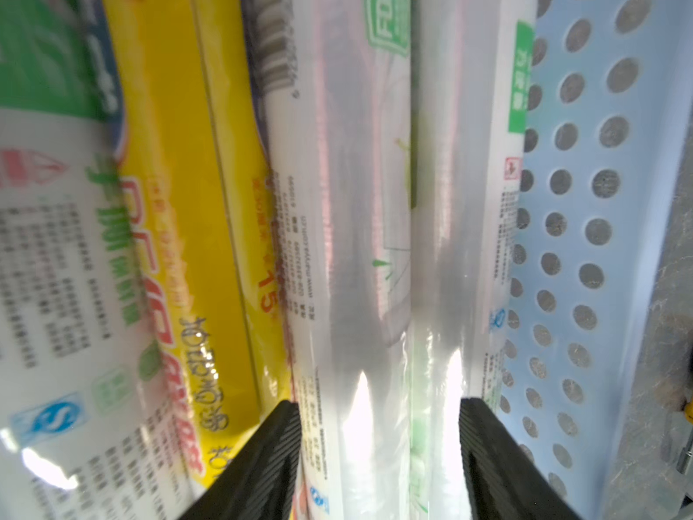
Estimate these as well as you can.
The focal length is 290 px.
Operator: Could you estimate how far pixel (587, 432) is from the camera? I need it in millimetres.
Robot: Roughly 106 millimetres.
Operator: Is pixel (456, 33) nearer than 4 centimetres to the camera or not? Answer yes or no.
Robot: No
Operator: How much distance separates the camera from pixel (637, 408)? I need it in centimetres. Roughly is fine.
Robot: 26 centimetres, roughly.
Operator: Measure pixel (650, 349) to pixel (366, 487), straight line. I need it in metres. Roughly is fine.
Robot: Approximately 0.30 metres.
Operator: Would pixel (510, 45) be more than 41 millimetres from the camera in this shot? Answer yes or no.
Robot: Yes
